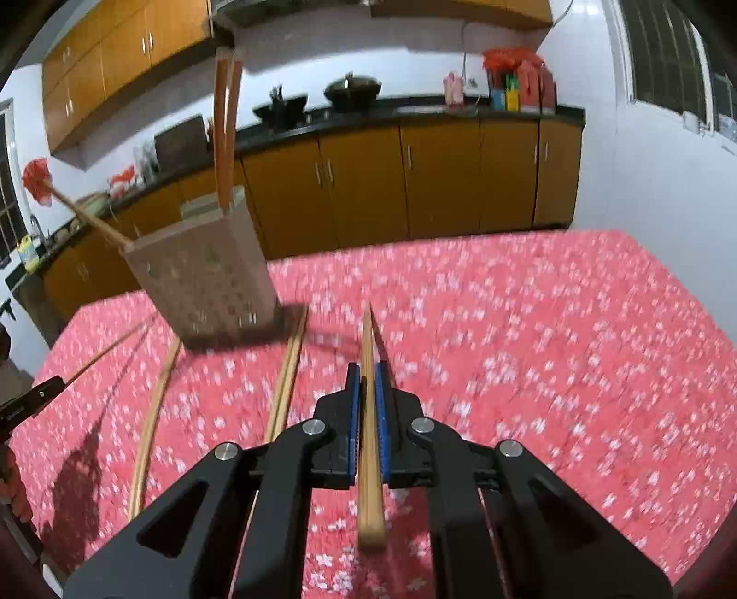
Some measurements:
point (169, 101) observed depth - 1.23 meters.
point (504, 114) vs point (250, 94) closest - Point (504, 114).
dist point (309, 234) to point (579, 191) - 1.69 meters.
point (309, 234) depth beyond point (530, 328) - 1.18 meters.
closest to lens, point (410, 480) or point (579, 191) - Point (410, 480).
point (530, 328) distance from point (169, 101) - 2.28 meters.
